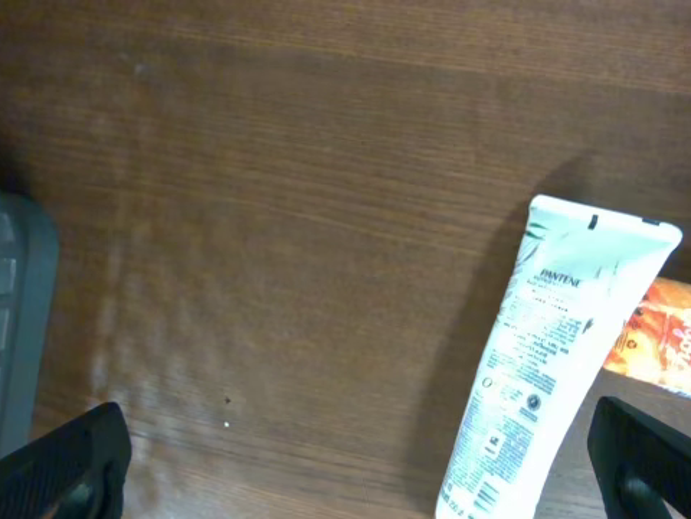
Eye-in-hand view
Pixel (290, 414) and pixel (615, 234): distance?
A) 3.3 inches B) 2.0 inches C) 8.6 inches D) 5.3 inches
C)
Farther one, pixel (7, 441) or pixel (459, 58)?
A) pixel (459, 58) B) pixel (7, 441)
B)
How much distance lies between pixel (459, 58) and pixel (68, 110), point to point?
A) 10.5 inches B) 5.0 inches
A)
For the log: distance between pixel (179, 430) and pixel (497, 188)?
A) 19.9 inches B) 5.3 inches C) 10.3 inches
C)
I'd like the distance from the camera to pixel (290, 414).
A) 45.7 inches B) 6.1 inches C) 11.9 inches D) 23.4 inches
C)
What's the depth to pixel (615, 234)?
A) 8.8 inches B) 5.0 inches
A)
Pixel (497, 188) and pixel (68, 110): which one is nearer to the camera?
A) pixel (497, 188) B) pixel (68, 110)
A)
